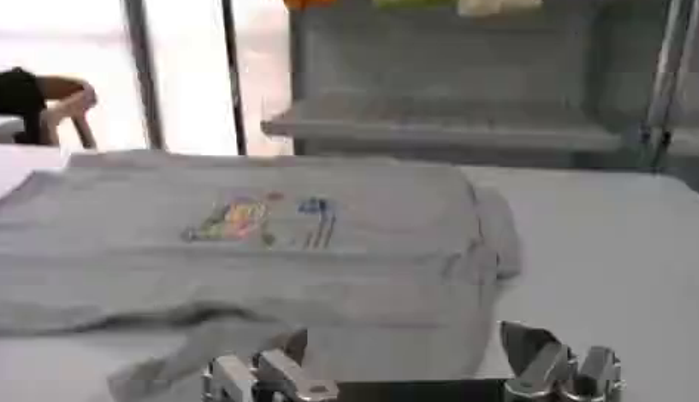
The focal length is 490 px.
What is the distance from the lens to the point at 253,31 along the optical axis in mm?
1831

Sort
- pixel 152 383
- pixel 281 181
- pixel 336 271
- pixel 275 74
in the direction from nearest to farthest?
pixel 152 383 < pixel 336 271 < pixel 281 181 < pixel 275 74

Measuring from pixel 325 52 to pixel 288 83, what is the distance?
288 mm

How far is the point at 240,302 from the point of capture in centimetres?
38.3

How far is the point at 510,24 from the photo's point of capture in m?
1.446

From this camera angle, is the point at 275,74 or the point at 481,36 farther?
the point at 275,74

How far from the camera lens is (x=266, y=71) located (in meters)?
1.863

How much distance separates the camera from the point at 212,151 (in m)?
2.058

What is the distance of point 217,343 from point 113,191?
37.8cm

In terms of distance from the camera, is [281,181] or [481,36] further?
[481,36]

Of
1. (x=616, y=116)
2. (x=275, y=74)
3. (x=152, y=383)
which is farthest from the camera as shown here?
(x=275, y=74)

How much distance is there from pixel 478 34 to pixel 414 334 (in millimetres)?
1329

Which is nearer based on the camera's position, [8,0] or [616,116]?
[616,116]

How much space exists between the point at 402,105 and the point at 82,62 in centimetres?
139.5

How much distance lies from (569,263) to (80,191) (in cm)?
57.0

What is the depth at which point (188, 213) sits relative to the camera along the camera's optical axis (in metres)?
0.561

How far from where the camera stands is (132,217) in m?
0.553

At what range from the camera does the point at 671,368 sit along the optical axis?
0.948ft

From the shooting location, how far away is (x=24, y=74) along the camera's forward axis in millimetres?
1921

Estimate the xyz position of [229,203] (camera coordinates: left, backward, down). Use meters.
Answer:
(0.138, -0.590, 0.004)

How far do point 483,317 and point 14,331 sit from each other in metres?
0.336

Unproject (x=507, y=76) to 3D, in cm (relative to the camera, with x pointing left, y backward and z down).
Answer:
(-48.8, -149.4, -38.3)

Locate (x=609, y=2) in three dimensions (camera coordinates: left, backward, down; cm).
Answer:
(-72.2, -132.7, -55.2)
